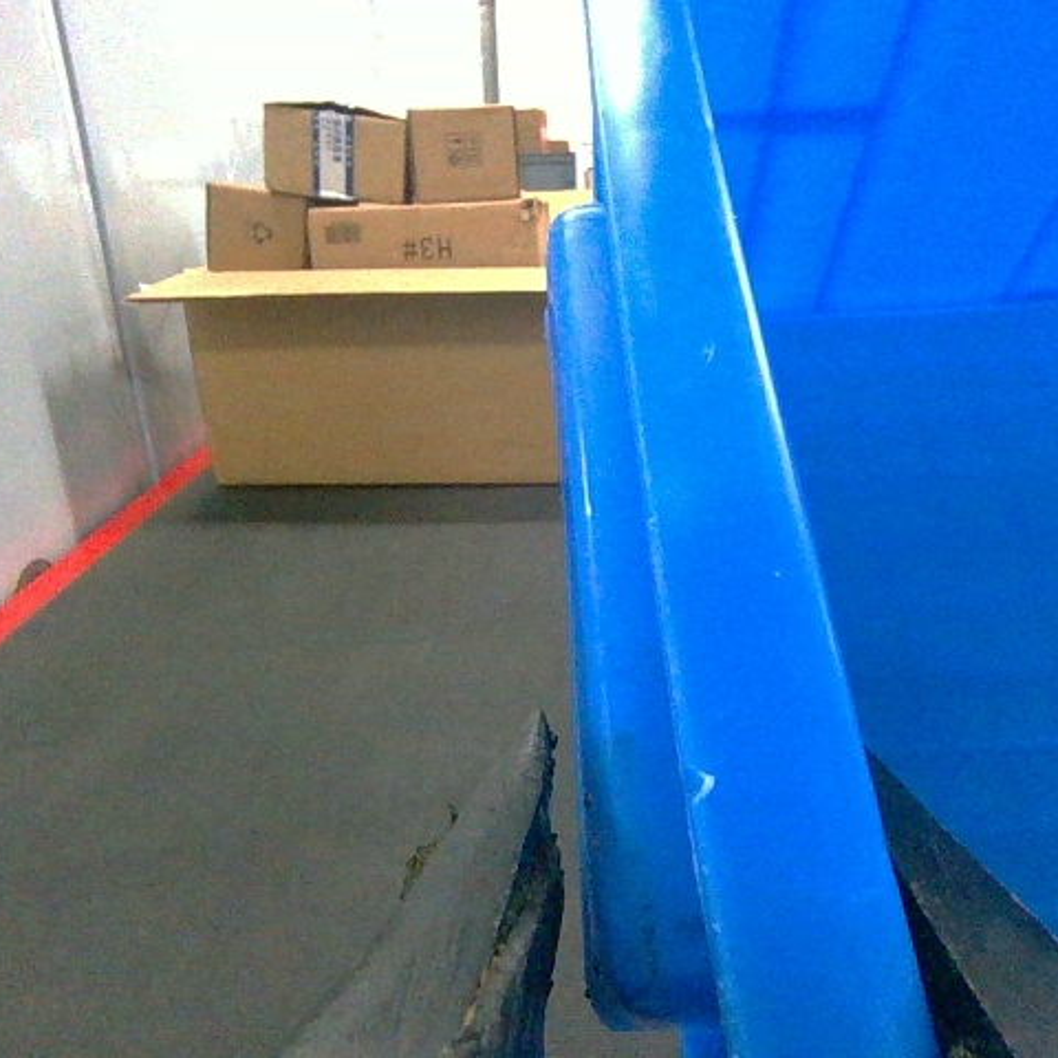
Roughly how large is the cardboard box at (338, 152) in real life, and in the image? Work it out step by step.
True size ≈ 15.1 cm
Edge pixels: (265, 152), (404, 152)
Size in the image = 404 − 265 = 139 px
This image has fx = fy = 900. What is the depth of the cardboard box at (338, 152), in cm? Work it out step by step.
Distance = focal length × true size ÷ size in the image = 900 × 15.1 ÷ 139 = 97.8 cm
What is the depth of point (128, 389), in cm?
108.1
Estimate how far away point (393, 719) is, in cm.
62.1
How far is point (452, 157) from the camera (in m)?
1.011
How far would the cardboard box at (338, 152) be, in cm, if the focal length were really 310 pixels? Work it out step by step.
Distance = focal length × true size ÷ size in the image = 310 × 15.1 ÷ 139 = 33.7 cm
